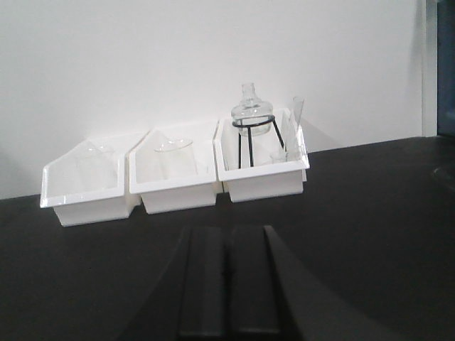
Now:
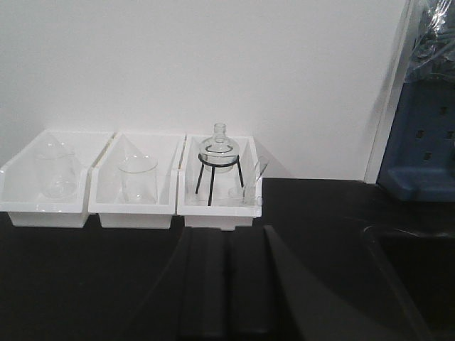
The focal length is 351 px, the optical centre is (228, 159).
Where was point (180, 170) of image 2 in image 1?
[215, 139]
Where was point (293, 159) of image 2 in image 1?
[336, 125]
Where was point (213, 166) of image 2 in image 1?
[248, 127]
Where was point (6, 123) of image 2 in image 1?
[50, 141]
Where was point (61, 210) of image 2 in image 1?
[103, 196]
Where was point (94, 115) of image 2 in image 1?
[128, 116]
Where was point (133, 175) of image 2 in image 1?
[169, 153]
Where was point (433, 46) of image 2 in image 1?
out of view
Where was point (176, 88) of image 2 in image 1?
[201, 72]
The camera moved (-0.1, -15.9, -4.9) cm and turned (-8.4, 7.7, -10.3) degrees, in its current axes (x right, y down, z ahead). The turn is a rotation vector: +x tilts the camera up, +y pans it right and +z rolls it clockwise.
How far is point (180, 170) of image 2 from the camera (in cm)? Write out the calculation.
Same point in image 1: (215, 139)
Lens distortion: small
Without the rotation = (215, 139) rotated by (8.4, -7.7, 10.3) degrees = (175, 80)
Disparity in y = 80 - 170 = -90 px
Pixels from centre = 80 - 159 = -79 px
Depth = (focal length · move down - pixels from centre · move ahead) / disparity = (351 · (-15.9) - (-79) · (-4.9)) / (-90) = (-5580.9 - 387.1) / (-90) = -5968 / (-90) = 66.3 cm
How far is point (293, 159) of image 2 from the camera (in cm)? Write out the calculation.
Same point in image 1: (336, 125)
Lens distortion: small
Without the rotation = (336, 125) rotated by (8.4, -7.7, 10.3) degrees = (297, 90)
Disparity in y = 90 - 159 = -69 px
Pixels from centre = 90 - 159 = -69 px
Depth = (focal length · move down - pixels from centre · move ahead) / disparity = (351 · (-15.9) - (-69) · (-4.9)) / (-69) = (-5580.9 - 338.1) / (-69) = -5919 / (-69) = 85.8 cm
